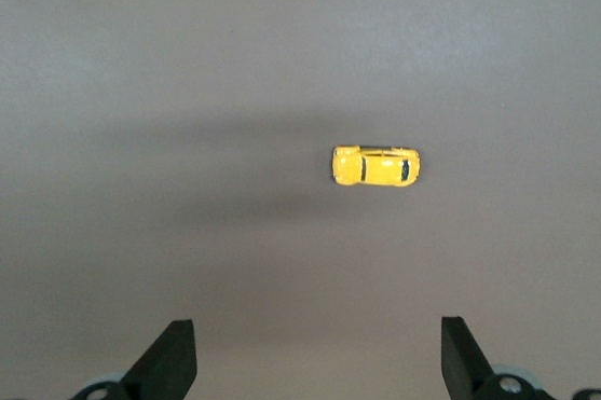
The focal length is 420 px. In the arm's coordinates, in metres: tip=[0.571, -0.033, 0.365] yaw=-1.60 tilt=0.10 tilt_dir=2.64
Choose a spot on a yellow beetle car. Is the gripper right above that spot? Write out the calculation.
Yellow beetle car: at (368, 165)
Where the gripper would land: (349, 161)
Gap right in the image ≈ 0.023 m
Gap up in the image ≈ -0.003 m
Image right, in the arm's axes = (cos(yaw), sin(yaw)) = (cos(-1.60), sin(-1.60)) = (-0.029, -1.000)
Image up, in the arm's axes = (-sin(yaw), cos(yaw)) = (1.000, -0.029)
Move = gap right · image right + gap up · image up = 0.023 · (-0.029, -1.000) + (-0.003) · (1.000, -0.029) = (-0.004, -0.023) m
Target = tip + move = (0.571, -0.033) + (-0.004, -0.023) = (0.567, -0.056) m
Length of the move = √((-0.004)² + (-0.023)²) = 0.023 m
Lined up (within 0.02 m)? 0.023 ≥ 0.02, so no
